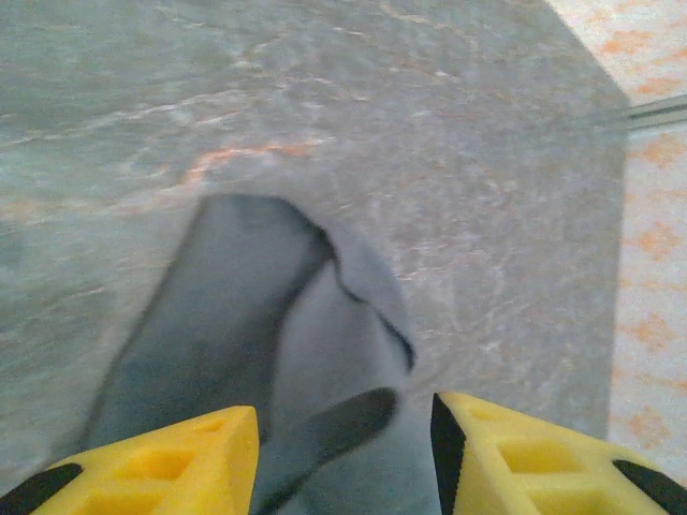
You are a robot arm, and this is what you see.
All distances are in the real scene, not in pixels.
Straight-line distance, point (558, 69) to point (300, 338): 45.1 cm.
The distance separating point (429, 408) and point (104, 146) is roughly 28.7 cm.
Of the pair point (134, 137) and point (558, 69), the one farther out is point (558, 69).
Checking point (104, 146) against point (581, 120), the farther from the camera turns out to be point (581, 120).
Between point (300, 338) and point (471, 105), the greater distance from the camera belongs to point (471, 105).
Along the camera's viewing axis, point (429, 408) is 33.5 cm out.
